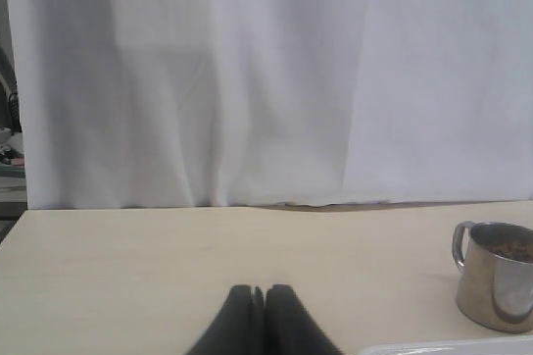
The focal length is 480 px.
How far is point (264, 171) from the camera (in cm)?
67.3
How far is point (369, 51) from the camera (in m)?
0.61
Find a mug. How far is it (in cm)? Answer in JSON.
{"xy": [508, 265], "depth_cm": 43.6}
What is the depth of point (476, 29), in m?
0.62
